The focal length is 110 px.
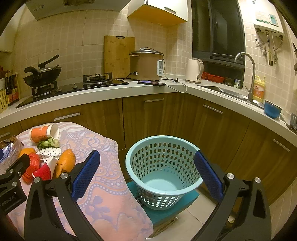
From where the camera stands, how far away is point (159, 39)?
109.5cm

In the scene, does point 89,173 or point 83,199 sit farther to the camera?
point 83,199

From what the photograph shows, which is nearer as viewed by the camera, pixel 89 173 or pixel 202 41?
pixel 89 173

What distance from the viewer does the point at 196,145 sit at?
2.556ft

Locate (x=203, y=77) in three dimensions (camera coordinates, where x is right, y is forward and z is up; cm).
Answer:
(63.2, 113.1, 48.8)

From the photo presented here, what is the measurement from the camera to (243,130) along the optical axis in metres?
0.45

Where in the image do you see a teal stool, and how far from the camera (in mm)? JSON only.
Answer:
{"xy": [167, 211], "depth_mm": 377}

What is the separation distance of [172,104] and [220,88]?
563mm

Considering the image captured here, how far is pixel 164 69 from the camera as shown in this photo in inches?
51.16

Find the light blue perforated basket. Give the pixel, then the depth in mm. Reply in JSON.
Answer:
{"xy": [163, 172], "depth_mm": 523}

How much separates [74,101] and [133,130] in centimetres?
38.7

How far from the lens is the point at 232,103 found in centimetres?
47.8

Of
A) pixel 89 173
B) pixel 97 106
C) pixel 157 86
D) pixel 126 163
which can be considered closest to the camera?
pixel 89 173

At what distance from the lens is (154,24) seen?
0.98 meters

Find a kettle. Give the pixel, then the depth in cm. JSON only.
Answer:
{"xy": [193, 70], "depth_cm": 91.2}

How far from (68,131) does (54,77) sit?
48.7 centimetres

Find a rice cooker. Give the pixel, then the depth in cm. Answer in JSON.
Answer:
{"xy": [147, 63], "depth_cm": 72.5}

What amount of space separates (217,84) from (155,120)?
78.4 cm

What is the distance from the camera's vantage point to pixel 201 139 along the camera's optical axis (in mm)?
731

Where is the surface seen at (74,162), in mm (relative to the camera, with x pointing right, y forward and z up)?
(-184, 229, -104)

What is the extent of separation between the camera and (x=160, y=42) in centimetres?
112.1
